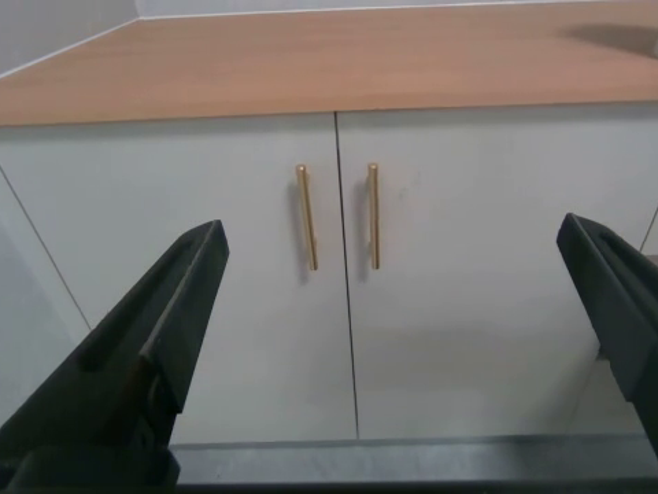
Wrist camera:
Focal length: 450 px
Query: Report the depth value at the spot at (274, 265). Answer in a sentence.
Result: Looking through the camera, the spot at (274, 265) is about 60.2 centimetres away.
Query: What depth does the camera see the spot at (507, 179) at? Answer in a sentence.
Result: In this image, the depth of the spot at (507, 179) is roughly 51.0 centimetres.
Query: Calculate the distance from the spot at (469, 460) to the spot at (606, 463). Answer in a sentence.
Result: Measured point to point, the spot at (469, 460) and the spot at (606, 463) are 28.5 centimetres apart.
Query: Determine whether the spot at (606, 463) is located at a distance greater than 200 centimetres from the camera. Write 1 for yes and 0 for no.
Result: 0
